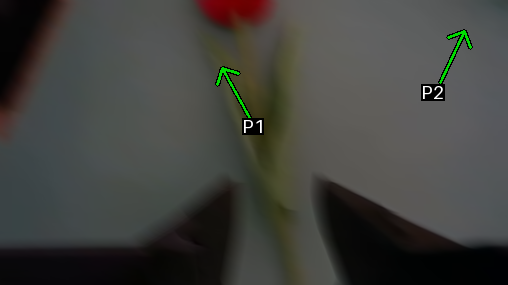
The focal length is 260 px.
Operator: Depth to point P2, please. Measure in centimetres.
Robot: approx. 18.8cm
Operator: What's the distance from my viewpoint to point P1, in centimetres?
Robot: approx. 15.5cm
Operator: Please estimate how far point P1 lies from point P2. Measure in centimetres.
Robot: approx. 18.2cm
